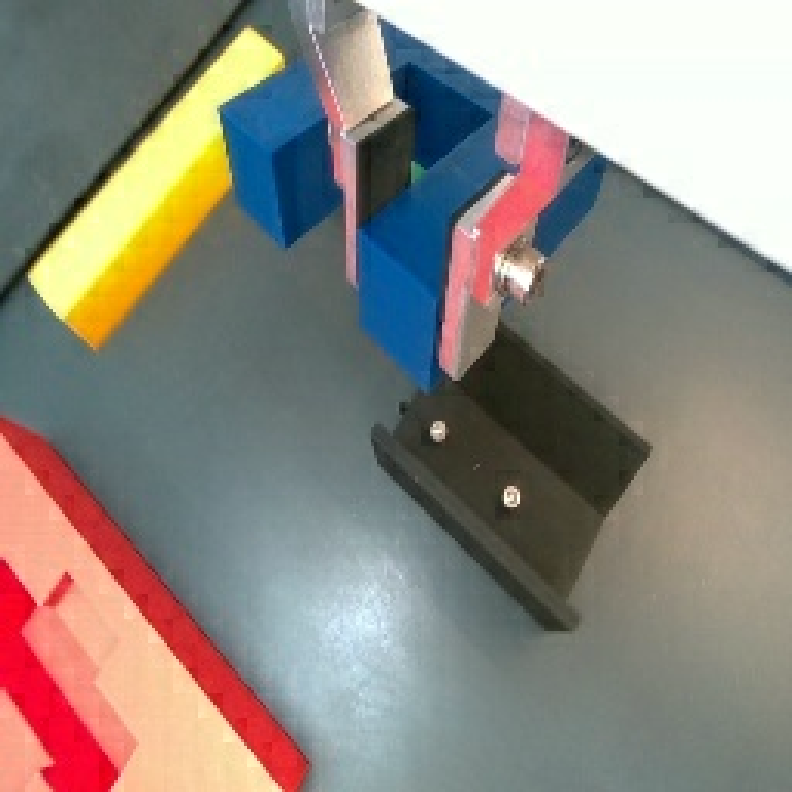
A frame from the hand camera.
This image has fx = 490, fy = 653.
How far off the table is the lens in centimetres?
28.8

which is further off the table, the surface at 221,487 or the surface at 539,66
surface at 539,66

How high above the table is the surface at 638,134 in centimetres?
23.2

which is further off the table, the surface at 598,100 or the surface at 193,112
surface at 598,100

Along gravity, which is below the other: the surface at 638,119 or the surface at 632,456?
surface at 632,456

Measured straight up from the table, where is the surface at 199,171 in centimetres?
2.8

